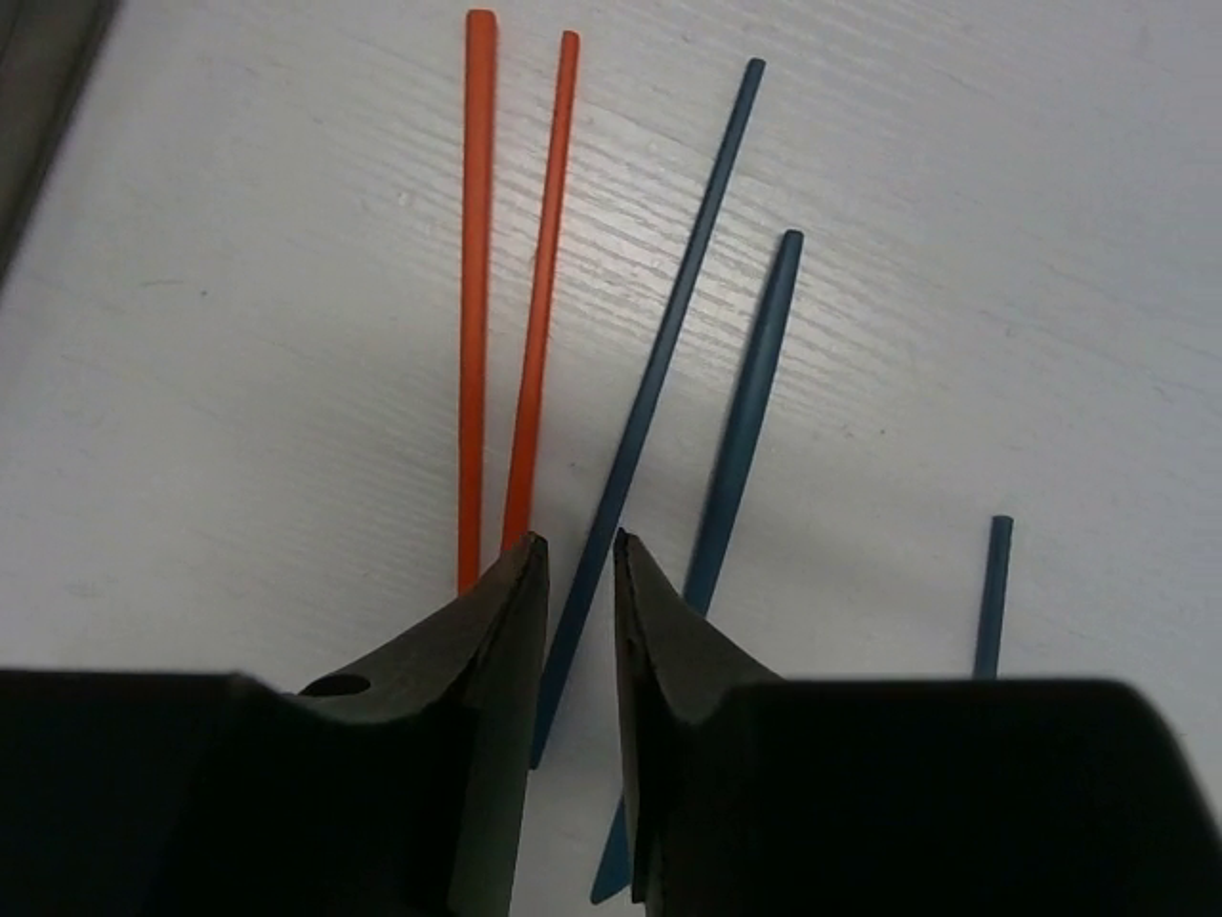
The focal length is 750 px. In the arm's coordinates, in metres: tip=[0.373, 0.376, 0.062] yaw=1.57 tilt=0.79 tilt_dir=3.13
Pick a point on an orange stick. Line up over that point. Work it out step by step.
Orange stick: at (520, 491)
Where the gripper would land: (585, 516)
Error right in the image ≈ -0.017 m
Error up in the image ≈ 0.007 m
Image right, in the arm's axes = (cos(yaw), sin(yaw)) = (cos(1.57), sin(1.57)) = (0.001, 1.000)
Image up, in the arm's axes = (-sin(yaw), cos(yaw)) = (-1.000, 0.001)
Move = error right × image right + error up × image up = -0.017 × (0.001, 1.000) + 0.007 × (-1.000, 0.001) = (-0.007, -0.017) m
New position = tip + move = (0.373, 0.376) + (-0.007, -0.017) = (0.366, 0.359) m
Distance to move = √((-0.007)² + (-0.017)²) = 0.018 m
Lined up to begin with (within 0.02 m)? 0.018 < 0.02, so yes
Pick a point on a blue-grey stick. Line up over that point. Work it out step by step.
Blue-grey stick: at (575, 612)
Where the gripper would land: (585, 516)
Error right in the image ≈ -0.003 m
Error up in the image ≈ -0.026 m
Image right, in the arm's axes = (cos(yaw), sin(yaw)) = (cos(1.57), sin(1.57)) = (0.001, 1.000)
Image up, in the arm's axes = (-sin(yaw), cos(yaw)) = (-1.000, 0.001)
Move = error right × image right + error up × image up = -0.003 × (0.001, 1.000) + (-0.026) × (-1.000, 0.001) = (0.026, -0.003) m
New position = tip + move = (0.373, 0.376) + (0.026, -0.003) = (0.399, 0.373) m
Distance to move = √(0.026² + (-0.003)²) = 0.026 m
Lined up to begin with (within 0.02 m)? 0.026 ≥ 0.02, so no
